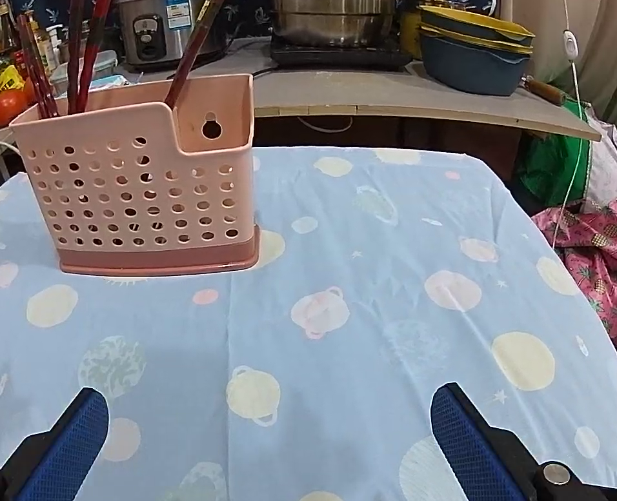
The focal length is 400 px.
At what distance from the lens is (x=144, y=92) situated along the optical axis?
28.2cm

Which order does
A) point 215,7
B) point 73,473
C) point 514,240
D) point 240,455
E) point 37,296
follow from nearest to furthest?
point 73,473 < point 240,455 < point 215,7 < point 37,296 < point 514,240

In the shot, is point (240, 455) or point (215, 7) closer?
point (240, 455)

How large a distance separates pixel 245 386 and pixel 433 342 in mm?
132

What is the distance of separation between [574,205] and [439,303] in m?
0.682

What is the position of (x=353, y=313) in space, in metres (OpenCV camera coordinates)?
(0.033, 0.045, 0.285)

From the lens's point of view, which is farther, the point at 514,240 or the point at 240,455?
the point at 514,240

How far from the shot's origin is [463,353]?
0.258 meters

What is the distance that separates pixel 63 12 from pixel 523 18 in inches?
51.90

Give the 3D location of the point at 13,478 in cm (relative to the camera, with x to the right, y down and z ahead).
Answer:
(-6.1, 4.7, 5.7)

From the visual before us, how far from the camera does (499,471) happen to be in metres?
0.070

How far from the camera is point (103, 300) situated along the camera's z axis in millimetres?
285

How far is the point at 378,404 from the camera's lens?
228 mm

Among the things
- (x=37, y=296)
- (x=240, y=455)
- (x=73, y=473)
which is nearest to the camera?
(x=73, y=473)

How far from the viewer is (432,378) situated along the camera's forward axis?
0.243m

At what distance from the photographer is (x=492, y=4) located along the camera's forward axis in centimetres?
83.8

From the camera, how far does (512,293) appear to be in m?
0.305

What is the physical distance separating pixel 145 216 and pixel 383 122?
494mm

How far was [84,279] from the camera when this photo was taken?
30.2 centimetres

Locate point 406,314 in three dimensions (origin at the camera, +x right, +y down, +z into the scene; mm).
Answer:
(72, 46, 285)

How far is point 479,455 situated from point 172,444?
0.182m

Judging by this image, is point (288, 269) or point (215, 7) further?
point (288, 269)

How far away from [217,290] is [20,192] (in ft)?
1.139
